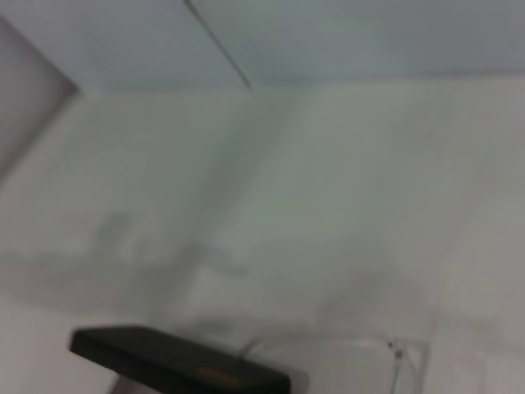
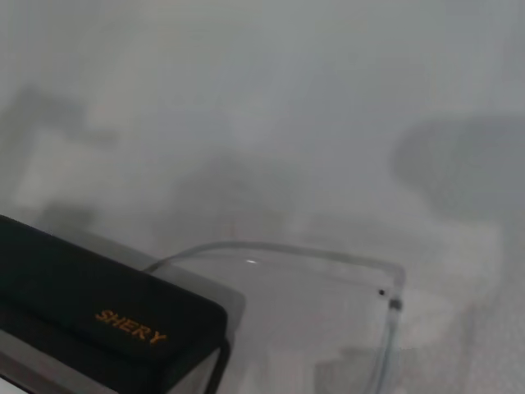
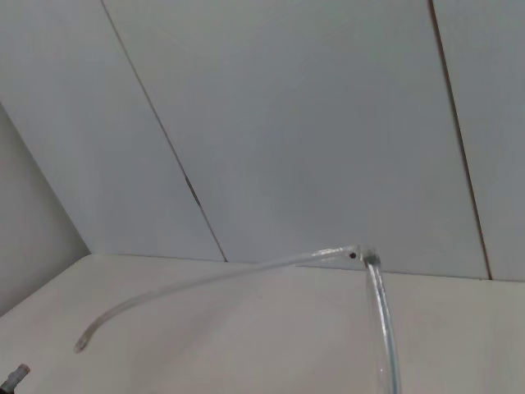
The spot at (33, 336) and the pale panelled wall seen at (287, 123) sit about 0.53 meters from each other.
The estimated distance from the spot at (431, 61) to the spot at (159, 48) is 0.34 meters.
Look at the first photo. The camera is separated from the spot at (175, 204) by 0.51 meters.
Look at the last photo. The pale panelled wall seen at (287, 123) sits 0.57 meters from the camera.
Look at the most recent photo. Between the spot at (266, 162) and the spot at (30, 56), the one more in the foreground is the spot at (266, 162).
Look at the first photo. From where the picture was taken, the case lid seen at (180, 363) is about 0.32 meters away.
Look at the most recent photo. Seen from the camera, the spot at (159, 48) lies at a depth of 0.63 meters.
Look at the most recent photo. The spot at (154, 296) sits 0.75 meters from the camera.
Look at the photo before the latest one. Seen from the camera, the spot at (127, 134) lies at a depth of 0.30 meters.
